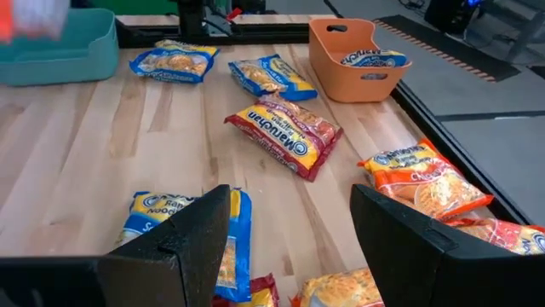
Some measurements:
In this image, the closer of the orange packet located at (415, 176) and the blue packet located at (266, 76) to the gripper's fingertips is the orange packet.
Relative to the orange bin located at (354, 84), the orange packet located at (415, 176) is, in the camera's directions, 4 cm to the right, 14 cm down and 12 cm back.
